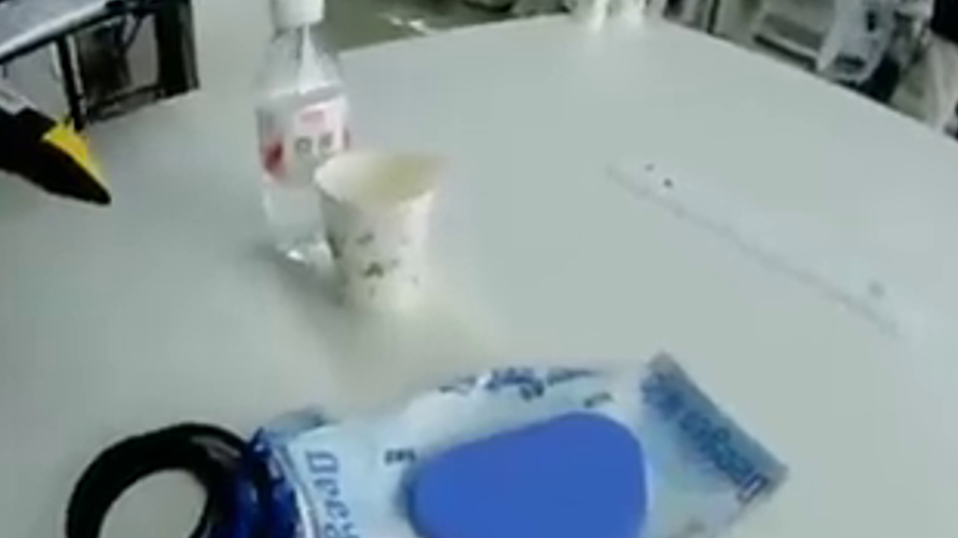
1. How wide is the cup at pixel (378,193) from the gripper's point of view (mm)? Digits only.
57
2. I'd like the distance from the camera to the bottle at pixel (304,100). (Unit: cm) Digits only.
34.7
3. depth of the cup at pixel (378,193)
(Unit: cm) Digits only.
35.1
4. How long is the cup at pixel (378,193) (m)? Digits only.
0.092
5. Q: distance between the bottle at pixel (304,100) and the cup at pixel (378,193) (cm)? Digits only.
7.4
